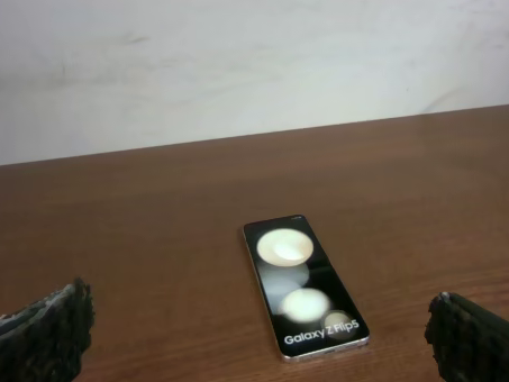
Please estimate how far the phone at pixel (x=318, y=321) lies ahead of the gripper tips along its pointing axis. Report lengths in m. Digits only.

0.139

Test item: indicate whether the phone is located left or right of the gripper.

right

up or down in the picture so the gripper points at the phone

down

